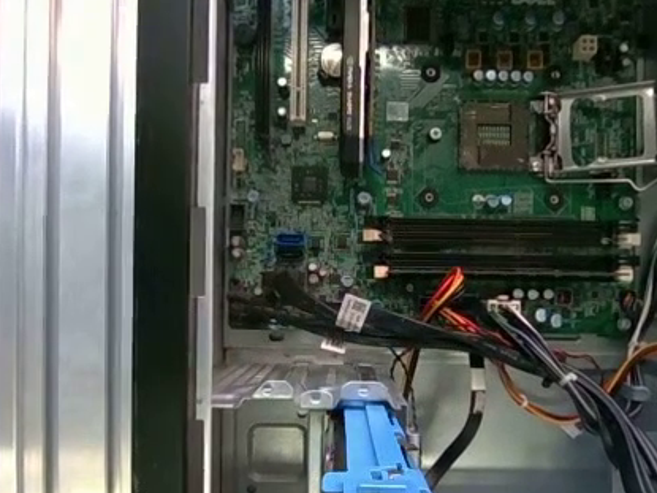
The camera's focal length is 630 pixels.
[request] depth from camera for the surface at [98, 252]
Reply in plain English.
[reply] The surface at [98, 252] has a depth from the camera of 395 mm.
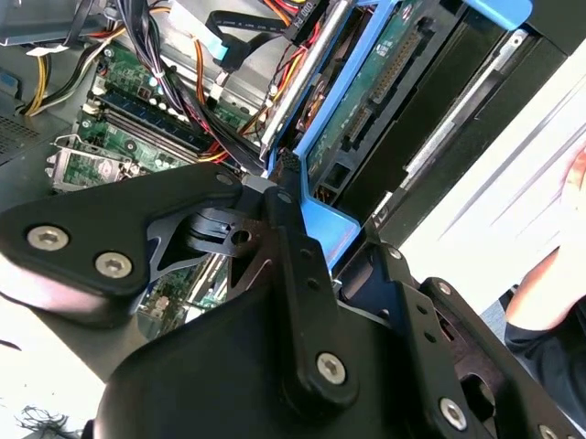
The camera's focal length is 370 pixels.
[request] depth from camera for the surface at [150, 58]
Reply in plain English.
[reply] The surface at [150, 58] has a depth from the camera of 256 mm.
